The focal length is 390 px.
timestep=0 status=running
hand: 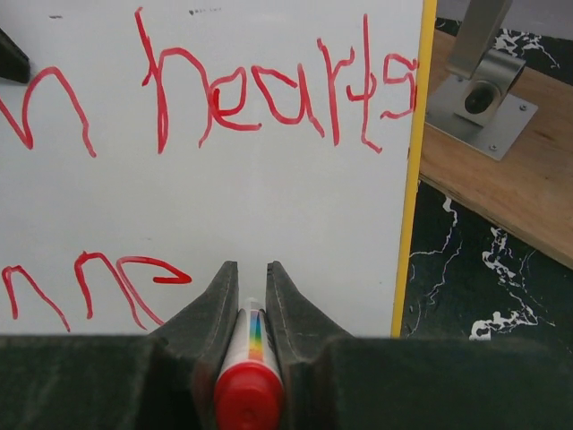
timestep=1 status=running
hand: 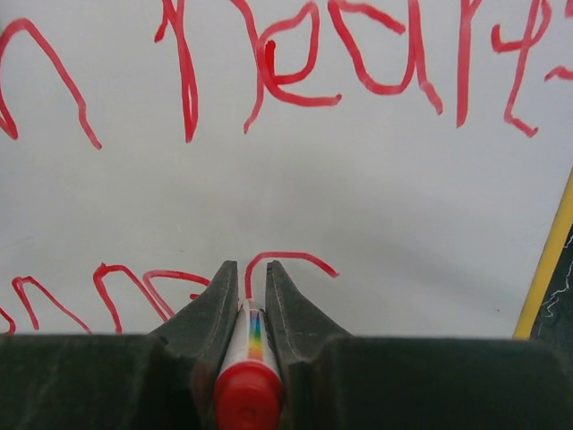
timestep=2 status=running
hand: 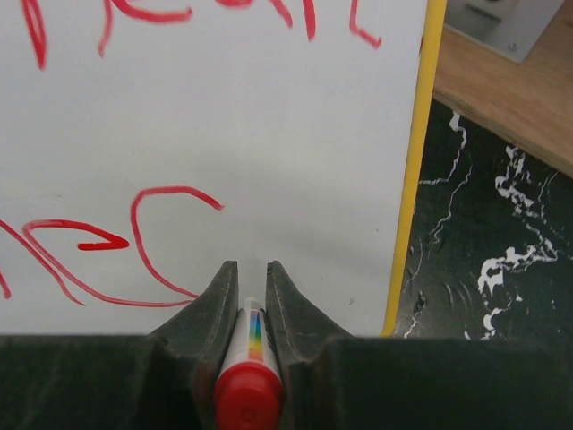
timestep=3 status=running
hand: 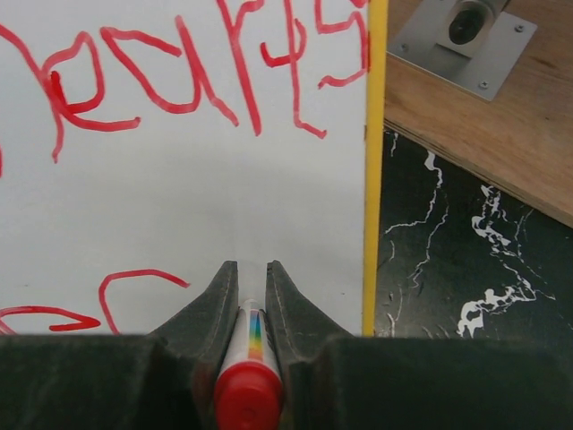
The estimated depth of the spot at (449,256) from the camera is 29.7 centimeters.
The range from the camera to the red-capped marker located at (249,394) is 6.7 centimeters.
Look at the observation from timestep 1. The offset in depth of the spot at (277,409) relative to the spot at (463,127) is -6.3 centimeters.
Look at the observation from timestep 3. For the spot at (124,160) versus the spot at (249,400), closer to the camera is the spot at (249,400).
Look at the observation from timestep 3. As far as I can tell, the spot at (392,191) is 31.8 centimeters from the camera.
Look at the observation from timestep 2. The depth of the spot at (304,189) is 16.6 centimeters.
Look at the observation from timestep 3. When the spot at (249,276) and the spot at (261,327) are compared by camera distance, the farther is the spot at (249,276).
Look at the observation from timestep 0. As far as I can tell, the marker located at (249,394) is 6.7 centimeters from the camera.
